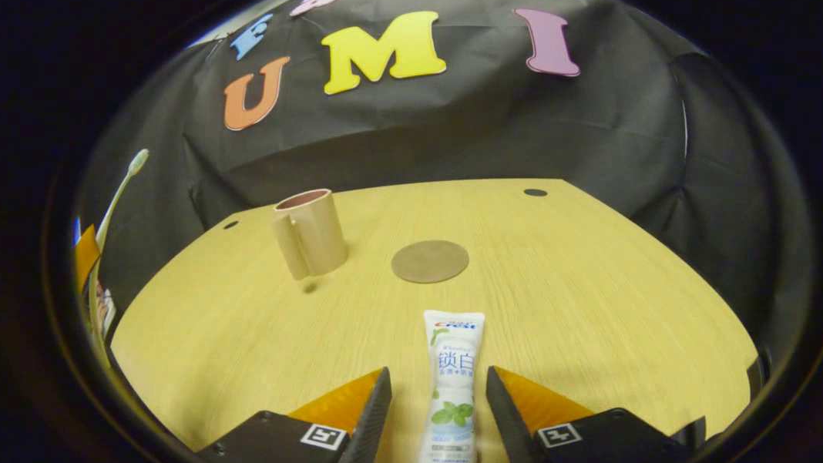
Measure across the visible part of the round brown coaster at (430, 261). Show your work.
Real span: about 9.1 cm
Opposite edges: (390, 265), (469, 258)
Apparent span = sqrt((469 - 390)^2 + (265 - 258)^2) = 79 px
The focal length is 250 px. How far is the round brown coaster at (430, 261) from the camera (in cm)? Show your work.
Depth = focal length * real span / apparent span = 250 * 9.1 / 79 = 28.8 cm
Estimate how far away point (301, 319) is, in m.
0.209
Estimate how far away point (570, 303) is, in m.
0.202
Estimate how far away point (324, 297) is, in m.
0.238
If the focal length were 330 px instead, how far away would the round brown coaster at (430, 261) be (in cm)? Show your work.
Depth = focal length * real span / apparent span = 330 * 9.1 / 79 = 38.0 cm
